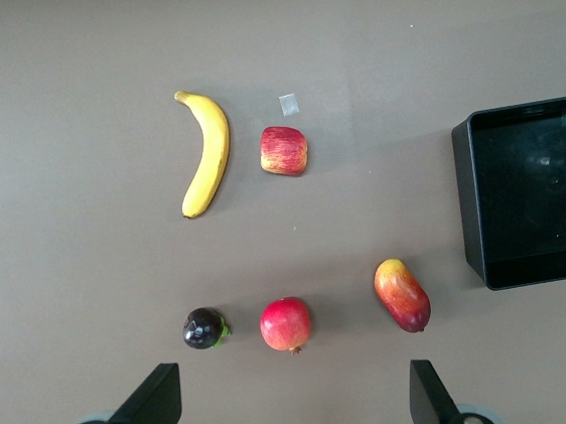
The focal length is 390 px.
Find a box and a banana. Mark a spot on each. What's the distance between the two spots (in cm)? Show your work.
Box: at (548, 170), depth: about 60.2 cm
Banana: at (210, 117), depth: about 57.1 cm
Offset across the image: about 51.9 cm
Depth offset = 60.2 - 57.1 = 3.1 cm
Distance = sqrt(offset across the image^2 + depth offset^2) = sqrt(51.9^2 + 3.1^2) = 52.0 cm
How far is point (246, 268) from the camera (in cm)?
63.3
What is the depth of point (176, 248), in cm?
63.0
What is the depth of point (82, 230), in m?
0.627
